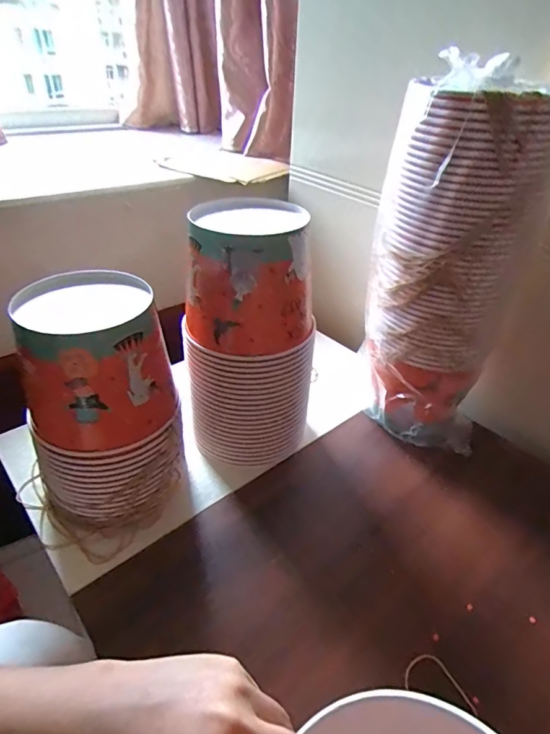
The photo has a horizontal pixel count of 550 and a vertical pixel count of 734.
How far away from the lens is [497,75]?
17.55 inches

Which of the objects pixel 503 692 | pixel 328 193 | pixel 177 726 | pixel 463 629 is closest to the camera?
pixel 177 726

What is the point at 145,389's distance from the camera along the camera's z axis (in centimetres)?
44.8

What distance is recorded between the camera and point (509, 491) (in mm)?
581

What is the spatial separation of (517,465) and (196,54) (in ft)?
5.255

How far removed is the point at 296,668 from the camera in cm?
40.6

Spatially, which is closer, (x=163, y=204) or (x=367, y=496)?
(x=367, y=496)

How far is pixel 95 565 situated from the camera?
476 mm

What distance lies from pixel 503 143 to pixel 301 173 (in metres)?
0.624

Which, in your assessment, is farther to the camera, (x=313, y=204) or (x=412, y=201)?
(x=313, y=204)

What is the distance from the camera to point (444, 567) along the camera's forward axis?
49.0 cm

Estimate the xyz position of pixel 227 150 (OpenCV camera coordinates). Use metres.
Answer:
(-0.130, -0.596, 1.230)

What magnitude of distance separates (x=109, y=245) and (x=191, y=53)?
99.1 centimetres

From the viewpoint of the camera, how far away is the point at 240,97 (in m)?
1.227

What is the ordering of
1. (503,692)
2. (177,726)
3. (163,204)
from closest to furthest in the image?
(177,726)
(503,692)
(163,204)

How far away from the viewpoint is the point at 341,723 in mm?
333

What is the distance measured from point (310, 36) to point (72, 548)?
936 mm

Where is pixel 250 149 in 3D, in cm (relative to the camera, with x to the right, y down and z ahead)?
(-6.3, -56.0, 115.2)

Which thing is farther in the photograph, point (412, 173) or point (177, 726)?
point (412, 173)

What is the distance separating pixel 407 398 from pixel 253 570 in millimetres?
296

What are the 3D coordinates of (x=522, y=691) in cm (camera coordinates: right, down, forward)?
(22.0, 28.8, 39.7)

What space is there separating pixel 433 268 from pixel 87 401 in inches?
15.34

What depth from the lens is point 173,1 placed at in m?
1.459
